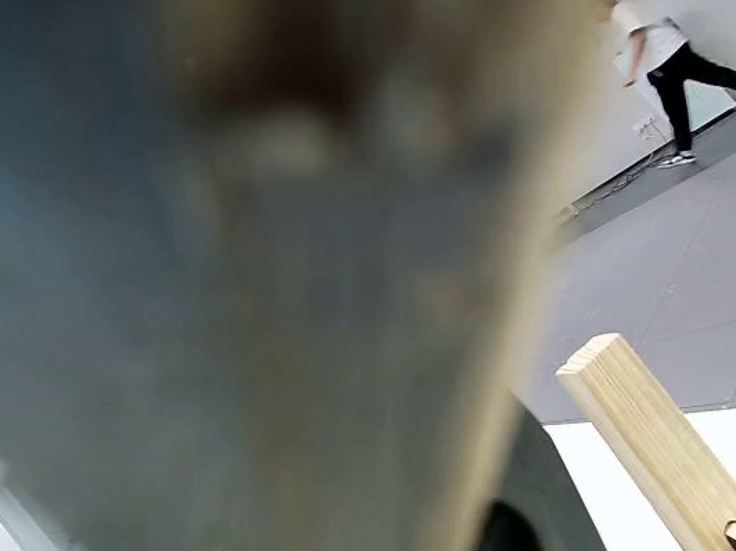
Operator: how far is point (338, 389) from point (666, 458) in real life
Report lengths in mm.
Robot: about 218 mm
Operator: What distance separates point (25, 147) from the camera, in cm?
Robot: about 4.1 cm
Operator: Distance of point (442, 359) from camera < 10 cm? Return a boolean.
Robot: true
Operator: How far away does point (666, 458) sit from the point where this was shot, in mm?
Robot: about 201 mm
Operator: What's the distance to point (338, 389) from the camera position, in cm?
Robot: about 5.1 cm
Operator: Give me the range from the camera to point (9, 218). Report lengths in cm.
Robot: about 4.3 cm
